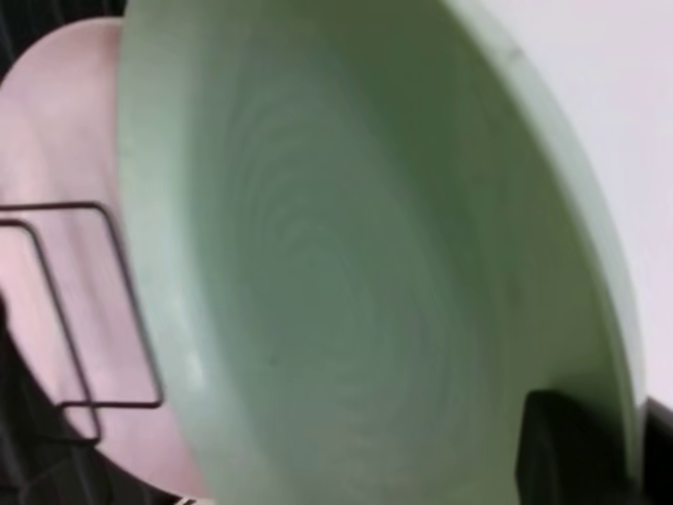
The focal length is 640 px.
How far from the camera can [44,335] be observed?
0.285 m

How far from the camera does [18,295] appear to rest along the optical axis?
27.9 centimetres
